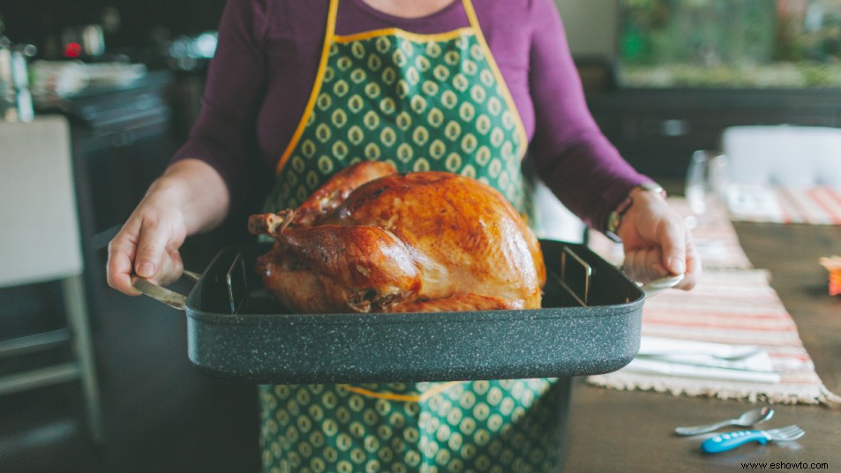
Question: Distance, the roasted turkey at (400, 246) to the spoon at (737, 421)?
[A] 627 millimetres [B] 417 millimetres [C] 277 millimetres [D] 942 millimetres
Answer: [B]

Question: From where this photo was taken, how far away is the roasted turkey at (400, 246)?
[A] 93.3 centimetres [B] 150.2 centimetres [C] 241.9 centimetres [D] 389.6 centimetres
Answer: [A]

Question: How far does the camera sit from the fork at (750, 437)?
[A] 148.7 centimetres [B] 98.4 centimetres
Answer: [B]

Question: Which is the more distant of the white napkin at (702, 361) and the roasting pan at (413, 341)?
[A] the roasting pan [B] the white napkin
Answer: [B]

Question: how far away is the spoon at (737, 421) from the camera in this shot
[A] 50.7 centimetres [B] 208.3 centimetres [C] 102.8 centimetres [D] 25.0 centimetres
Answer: [C]

